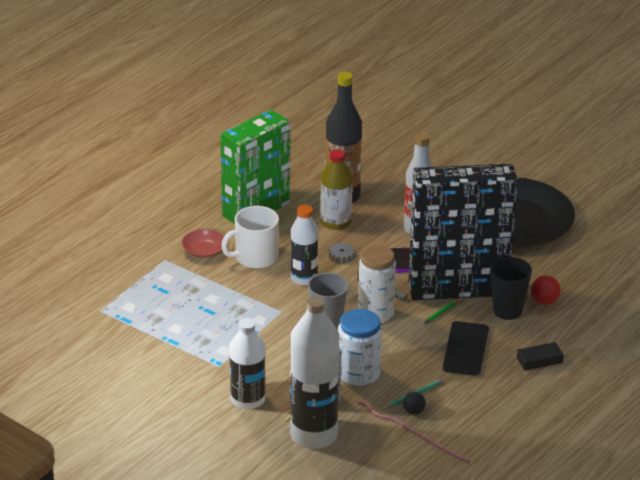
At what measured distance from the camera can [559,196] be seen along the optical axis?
4678 millimetres

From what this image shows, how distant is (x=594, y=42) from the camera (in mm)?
5226

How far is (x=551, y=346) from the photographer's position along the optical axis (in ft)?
13.983

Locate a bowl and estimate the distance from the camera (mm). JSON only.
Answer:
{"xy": [203, 242], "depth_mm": 4555}

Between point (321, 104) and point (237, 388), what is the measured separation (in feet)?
3.510

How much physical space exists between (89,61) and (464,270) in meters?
1.219

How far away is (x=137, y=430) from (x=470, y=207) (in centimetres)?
78.7

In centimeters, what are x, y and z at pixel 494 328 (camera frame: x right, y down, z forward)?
(34.6, 17.6, 434.2)

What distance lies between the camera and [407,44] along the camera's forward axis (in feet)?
17.091

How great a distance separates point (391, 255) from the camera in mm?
4283

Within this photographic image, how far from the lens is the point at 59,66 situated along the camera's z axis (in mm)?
5112

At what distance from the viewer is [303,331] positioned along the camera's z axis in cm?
391.4

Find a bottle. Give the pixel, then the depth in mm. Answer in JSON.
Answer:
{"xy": [304, 246], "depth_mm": 4390}

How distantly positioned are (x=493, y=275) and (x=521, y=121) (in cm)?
72.9

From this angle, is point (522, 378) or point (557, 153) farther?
point (557, 153)

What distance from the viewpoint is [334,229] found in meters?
4.602

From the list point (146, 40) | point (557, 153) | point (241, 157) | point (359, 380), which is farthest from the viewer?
point (146, 40)

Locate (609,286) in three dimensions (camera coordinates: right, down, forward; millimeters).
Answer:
(589, 95, 4456)

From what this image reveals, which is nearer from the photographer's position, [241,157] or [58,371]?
[58,371]
